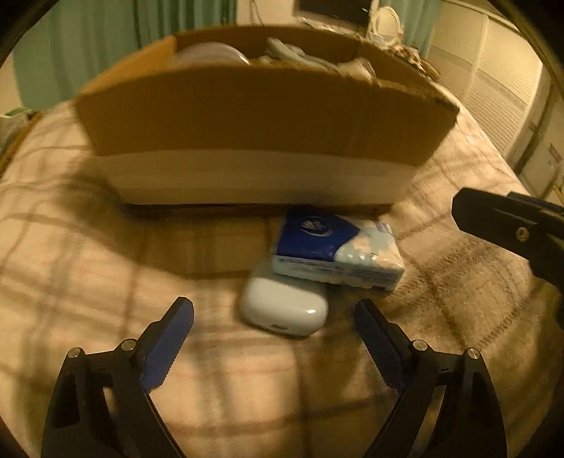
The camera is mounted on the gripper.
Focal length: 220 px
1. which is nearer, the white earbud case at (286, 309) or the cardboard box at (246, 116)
cardboard box
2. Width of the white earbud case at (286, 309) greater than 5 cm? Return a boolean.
False
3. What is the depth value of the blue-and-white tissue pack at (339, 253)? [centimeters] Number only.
10.1
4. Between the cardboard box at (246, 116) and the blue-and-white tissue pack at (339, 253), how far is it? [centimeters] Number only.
7.5
